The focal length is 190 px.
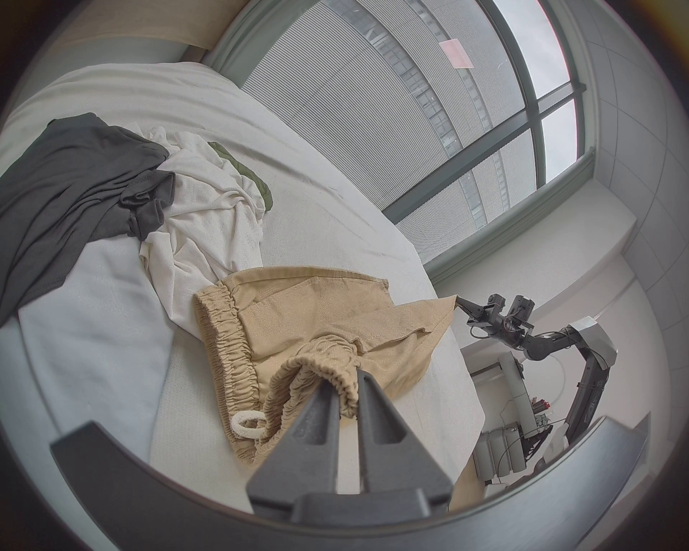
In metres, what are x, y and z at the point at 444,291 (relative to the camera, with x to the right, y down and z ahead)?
(1.136, 0.180, 1.945)

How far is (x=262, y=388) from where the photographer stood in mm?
132

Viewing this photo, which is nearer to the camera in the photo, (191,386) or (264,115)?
(191,386)

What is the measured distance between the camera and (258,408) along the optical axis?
12.4 centimetres

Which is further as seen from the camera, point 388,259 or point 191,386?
point 388,259

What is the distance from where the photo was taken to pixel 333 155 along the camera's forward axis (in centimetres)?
108.3

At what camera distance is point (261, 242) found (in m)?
0.27

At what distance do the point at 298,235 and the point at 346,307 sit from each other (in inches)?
6.51

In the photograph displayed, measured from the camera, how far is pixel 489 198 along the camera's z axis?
1.36 metres

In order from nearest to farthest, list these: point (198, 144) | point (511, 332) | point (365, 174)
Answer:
1. point (198, 144)
2. point (511, 332)
3. point (365, 174)

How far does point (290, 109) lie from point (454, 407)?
1.54 m

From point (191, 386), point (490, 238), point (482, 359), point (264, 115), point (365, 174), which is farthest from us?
point (482, 359)

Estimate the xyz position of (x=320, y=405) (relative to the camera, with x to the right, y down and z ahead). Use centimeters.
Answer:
(-0.9, 5.0, 6.2)

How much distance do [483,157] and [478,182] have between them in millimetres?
253

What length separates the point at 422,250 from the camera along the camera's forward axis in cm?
176.0

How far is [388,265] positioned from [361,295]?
31.5 cm

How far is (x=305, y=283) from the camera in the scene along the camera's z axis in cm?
27.5

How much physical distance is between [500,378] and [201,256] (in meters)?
2.83

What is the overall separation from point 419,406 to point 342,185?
899mm

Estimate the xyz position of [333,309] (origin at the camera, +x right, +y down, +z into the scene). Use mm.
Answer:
(-18, 56, 310)

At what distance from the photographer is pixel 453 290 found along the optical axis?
1.88 metres

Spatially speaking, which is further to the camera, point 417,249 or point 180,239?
point 417,249

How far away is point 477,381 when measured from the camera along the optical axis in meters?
1.81
